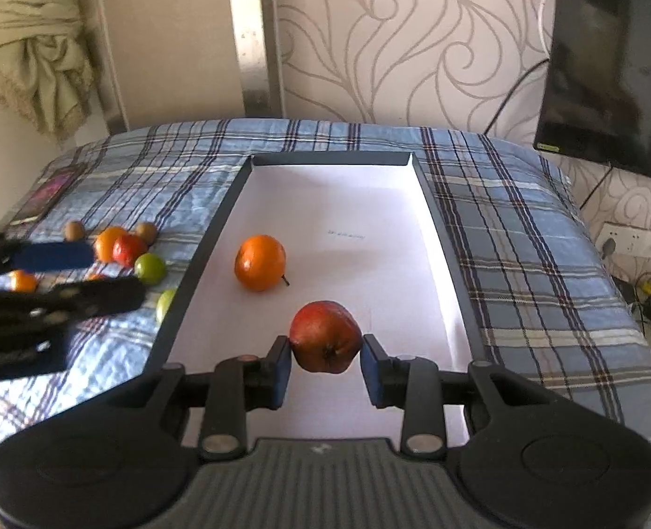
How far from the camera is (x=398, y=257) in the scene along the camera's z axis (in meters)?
0.278

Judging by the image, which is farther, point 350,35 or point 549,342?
point 350,35

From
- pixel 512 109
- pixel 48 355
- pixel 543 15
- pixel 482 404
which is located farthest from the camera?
pixel 512 109

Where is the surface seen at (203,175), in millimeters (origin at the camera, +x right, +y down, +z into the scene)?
(-153, -111, 409)

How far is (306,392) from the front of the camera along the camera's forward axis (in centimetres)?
19.3

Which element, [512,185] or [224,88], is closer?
[512,185]

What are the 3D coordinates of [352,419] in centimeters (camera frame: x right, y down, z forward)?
(1.5, 8.6, 17.9)

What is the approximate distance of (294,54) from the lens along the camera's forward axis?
532 mm

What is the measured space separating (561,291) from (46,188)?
69.7cm

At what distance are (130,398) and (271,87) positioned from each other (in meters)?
0.571

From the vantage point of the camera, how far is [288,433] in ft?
0.570

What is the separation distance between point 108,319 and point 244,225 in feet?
0.480

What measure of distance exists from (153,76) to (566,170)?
83.9 centimetres

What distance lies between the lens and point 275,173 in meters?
0.357

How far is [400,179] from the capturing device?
348mm

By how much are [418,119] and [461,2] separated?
0.238 m

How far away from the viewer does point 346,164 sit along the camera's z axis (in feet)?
1.153

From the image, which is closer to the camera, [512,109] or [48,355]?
[48,355]

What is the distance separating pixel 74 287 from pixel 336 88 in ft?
1.852

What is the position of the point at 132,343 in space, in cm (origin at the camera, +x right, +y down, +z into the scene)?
(-13.9, 5.8, 22.0)

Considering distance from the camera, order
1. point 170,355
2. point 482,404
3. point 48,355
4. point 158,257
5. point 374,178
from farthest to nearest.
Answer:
point 374,178
point 158,257
point 170,355
point 48,355
point 482,404

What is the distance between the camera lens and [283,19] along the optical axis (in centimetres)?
48.8

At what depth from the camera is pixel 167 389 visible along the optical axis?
0.073 meters
